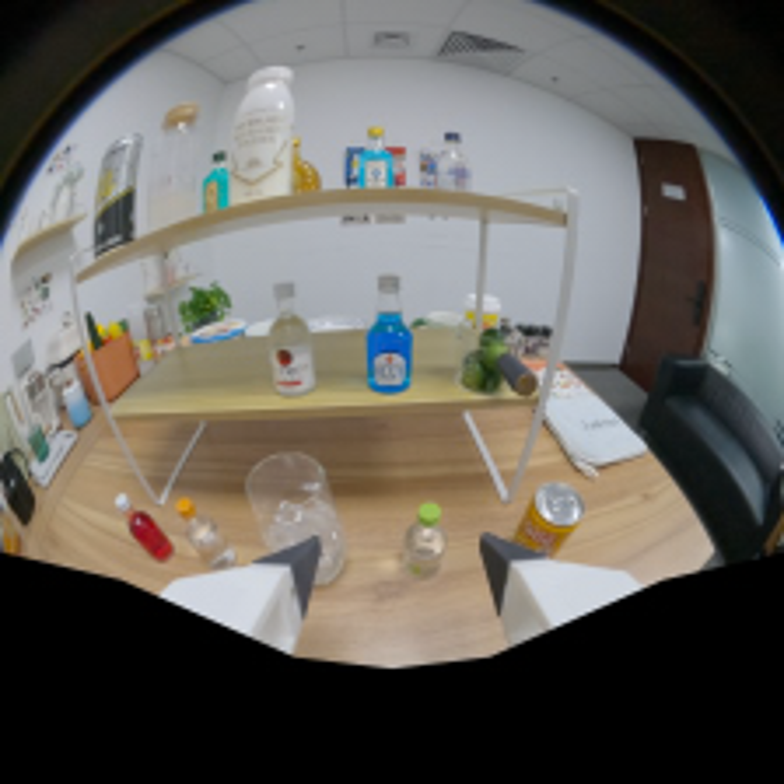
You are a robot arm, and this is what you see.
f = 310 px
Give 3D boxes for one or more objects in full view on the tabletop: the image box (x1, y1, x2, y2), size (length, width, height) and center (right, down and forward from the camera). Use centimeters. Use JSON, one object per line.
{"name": "bottle with orange cap", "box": [175, 497, 238, 570], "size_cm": [3.6, 2.7, 9.7], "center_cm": [-18.5, 14.8, 24.0]}
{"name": "bottle with green cap", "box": [402, 504, 448, 578], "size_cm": [3.8, 2.5, 9.7], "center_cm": [2.8, 14.3, 24.8]}

